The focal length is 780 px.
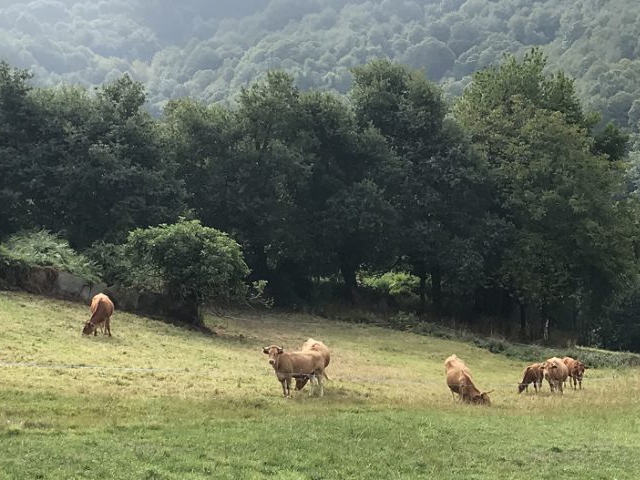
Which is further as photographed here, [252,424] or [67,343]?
[67,343]

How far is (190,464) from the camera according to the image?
542 inches

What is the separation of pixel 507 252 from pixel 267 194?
47.7ft

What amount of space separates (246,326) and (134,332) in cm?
899

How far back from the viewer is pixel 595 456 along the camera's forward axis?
16734 millimetres

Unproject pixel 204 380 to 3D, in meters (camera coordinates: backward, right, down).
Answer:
(-21.57, -3.20, 3.89)

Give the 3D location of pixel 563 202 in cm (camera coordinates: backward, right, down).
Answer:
(-4485, 1399, -215)

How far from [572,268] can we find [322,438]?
33.9 metres

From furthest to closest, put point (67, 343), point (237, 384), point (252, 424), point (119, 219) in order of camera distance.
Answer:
1. point (119, 219)
2. point (67, 343)
3. point (237, 384)
4. point (252, 424)

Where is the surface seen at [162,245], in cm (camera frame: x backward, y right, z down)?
(-3398, -686, 24)

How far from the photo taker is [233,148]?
47.6m

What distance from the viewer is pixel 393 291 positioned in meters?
54.4

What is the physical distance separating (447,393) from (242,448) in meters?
10.5

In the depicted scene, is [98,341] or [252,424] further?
[98,341]

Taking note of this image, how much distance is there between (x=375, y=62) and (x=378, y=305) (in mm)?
16048

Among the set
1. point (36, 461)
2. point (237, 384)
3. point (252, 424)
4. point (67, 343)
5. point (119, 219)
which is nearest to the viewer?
point (36, 461)

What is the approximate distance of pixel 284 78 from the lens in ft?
159

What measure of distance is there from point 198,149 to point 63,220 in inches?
356

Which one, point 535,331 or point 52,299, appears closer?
point 52,299

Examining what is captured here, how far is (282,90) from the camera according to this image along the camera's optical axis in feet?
159

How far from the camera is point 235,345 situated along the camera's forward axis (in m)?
31.7

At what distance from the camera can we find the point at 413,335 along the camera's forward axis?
4154cm

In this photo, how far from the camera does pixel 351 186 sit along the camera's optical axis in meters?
47.8
